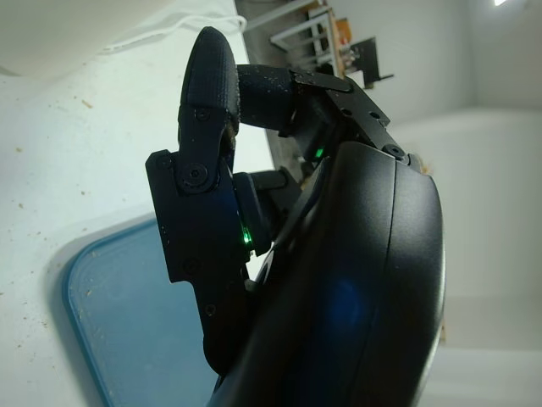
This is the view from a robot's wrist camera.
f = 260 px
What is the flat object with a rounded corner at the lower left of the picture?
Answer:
It looks like a blue tray or board.
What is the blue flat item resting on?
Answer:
It is resting on a white surface with crumbs scattered on it.
Range to the tray seen at (109, 314)?
Answer:
205 mm
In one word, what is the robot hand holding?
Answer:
Nothing
What's the distance from my viewpoint to point (210, 282)?
Answer:
67 mm
From this vantage point, how far off is point (174, 307)?
Answer:
262 mm
